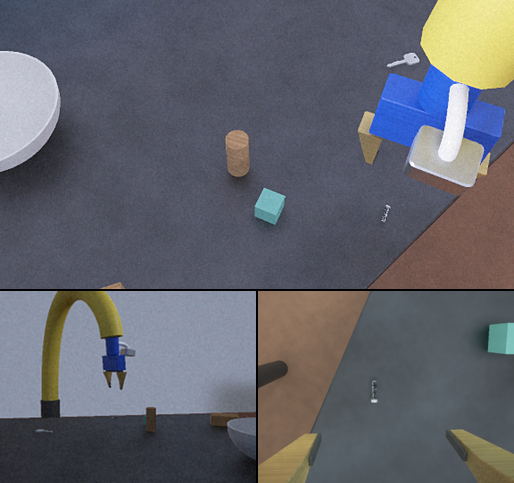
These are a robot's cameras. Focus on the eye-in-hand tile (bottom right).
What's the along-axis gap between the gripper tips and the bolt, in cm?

10.1 cm.

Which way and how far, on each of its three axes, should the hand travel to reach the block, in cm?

12.6 cm right / 4.8 cm up / 8.3 cm forward.

